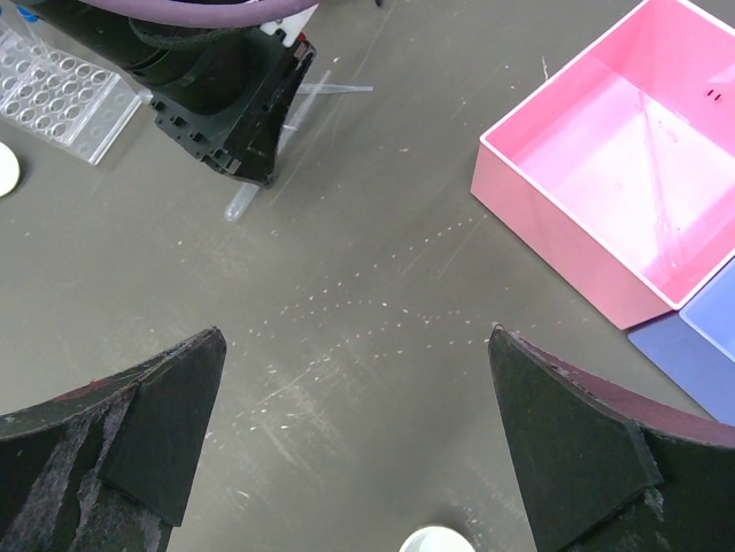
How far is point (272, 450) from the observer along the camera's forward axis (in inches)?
12.28

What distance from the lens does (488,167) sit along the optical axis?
298mm

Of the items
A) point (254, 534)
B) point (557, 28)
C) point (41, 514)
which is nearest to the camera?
point (41, 514)

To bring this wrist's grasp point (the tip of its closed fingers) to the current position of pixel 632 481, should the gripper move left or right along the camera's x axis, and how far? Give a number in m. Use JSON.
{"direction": "right", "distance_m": 0.047}

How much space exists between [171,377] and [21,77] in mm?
434

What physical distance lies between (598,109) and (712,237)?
0.128m

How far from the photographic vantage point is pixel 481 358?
0.314m

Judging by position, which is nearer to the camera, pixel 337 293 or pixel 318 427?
pixel 318 427

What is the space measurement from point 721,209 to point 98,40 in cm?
39.8

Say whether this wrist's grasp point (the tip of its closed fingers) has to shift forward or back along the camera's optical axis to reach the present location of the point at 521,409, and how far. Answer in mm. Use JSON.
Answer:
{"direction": "back", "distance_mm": 28}

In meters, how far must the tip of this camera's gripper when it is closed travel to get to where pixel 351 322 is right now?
0.183

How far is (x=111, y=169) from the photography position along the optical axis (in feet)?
1.293

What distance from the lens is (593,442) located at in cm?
8.5

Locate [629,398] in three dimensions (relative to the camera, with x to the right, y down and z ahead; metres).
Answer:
(0.053, 0.024, 0.090)

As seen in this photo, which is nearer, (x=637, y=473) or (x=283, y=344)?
(x=637, y=473)

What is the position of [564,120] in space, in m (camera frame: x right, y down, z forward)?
(0.156, -0.126, 0.354)

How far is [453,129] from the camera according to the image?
36.8cm

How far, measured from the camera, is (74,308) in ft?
1.181

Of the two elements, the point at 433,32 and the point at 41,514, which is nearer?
the point at 41,514

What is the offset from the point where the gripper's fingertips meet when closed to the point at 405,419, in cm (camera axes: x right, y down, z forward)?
(3.0, 7.5, 15.9)

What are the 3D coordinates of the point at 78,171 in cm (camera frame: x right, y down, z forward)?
(-25.8, -9.6, 39.8)

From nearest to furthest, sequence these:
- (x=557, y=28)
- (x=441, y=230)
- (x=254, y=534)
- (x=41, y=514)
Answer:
(x=41, y=514) → (x=254, y=534) → (x=441, y=230) → (x=557, y=28)

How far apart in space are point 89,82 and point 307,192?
0.216 m

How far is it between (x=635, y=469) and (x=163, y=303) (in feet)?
1.139

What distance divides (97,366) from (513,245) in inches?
13.01

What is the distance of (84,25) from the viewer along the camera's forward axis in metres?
0.184

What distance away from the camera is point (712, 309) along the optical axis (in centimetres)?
30.4
